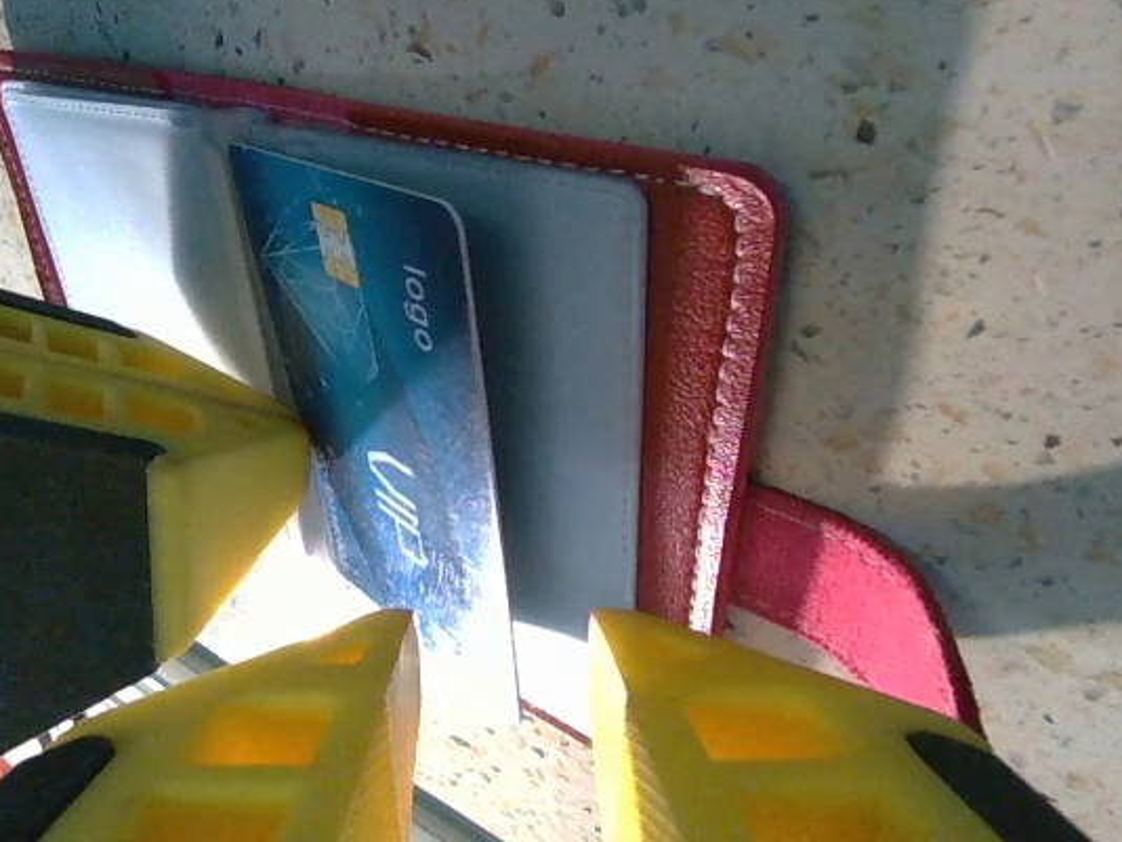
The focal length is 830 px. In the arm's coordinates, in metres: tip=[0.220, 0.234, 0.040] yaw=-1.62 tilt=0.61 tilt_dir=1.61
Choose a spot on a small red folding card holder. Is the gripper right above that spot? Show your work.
Small red folding card holder: at (709, 381)
Where the gripper would land: (607, 529)
Error right in the image ≈ 0.012 m
Error up in the image ≈ 0.027 m
Image right, in the arm's axes = (cos(yaw), sin(yaw)) = (cos(-1.62), sin(-1.62)) = (-0.049, -0.999)
Image up, in the arm's axes = (-sin(yaw), cos(yaw)) = (0.999, -0.049)
Move = error right × image right + error up × image up = 0.012 × (-0.049, -0.999) + 0.027 × (0.999, -0.049) = (0.026, -0.013) m
New position = tip + move = (0.220, 0.234) + (0.026, -0.013) = (0.246, 0.221) m
Distance to move = √(0.026² + (-0.013)²) = 0.029 m
Lined up (within 0.02 m)? 0.029 ≥ 0.02, so no
